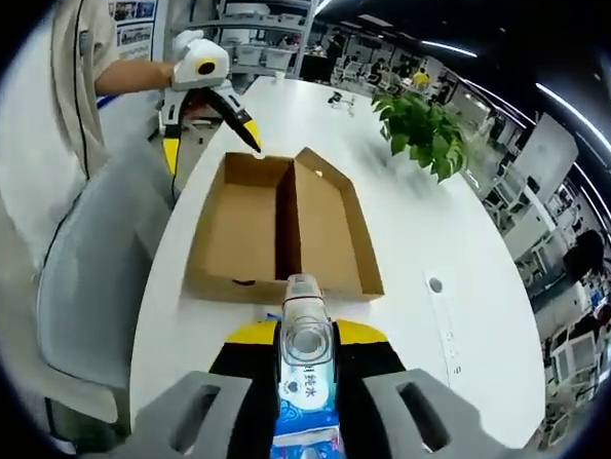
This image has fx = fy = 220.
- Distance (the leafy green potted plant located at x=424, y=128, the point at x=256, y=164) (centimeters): 49.8
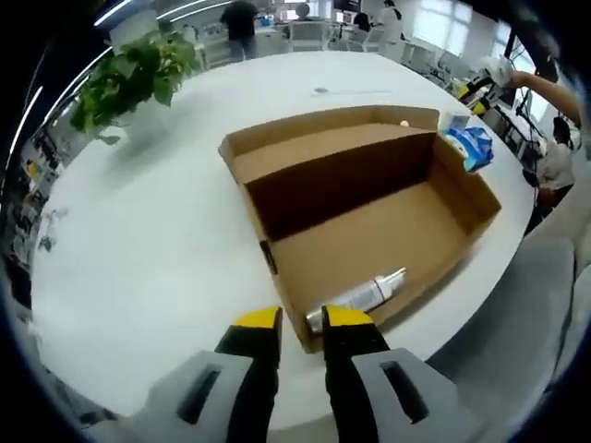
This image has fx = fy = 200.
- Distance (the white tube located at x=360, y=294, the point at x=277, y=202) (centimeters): 12.9
